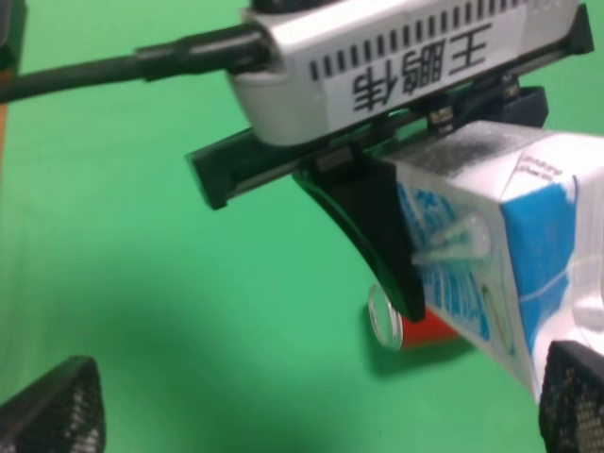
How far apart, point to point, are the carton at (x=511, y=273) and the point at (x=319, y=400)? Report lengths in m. Somewhere around 0.322m.
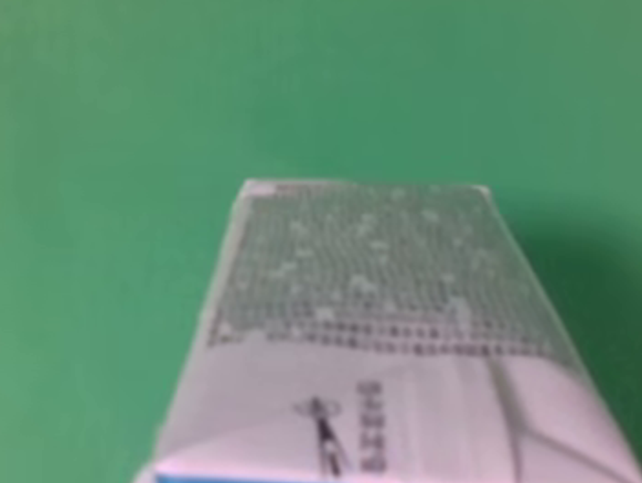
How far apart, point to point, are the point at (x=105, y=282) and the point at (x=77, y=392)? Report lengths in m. Somewhere around 0.028m.
